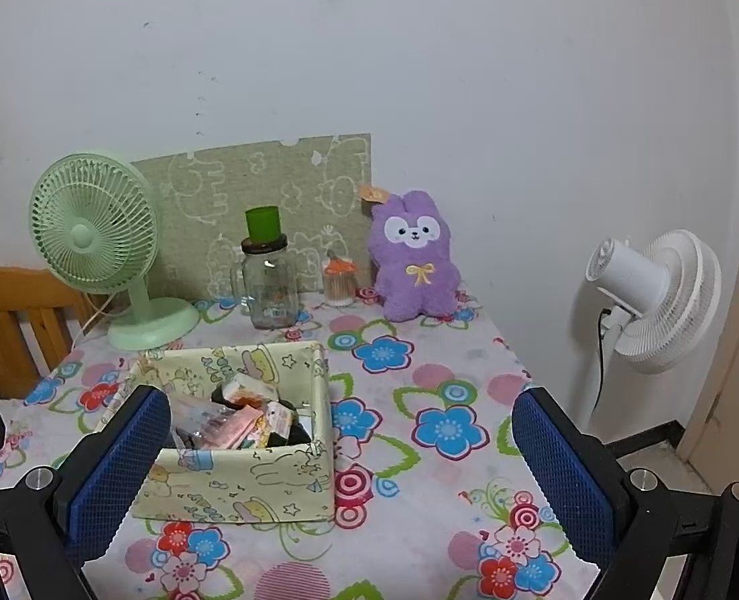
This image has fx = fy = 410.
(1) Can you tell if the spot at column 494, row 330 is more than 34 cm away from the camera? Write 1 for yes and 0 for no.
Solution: 1
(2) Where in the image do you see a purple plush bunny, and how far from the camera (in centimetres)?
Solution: column 413, row 255, 64 cm
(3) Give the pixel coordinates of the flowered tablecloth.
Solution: column 451, row 491
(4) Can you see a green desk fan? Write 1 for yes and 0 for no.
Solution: 1
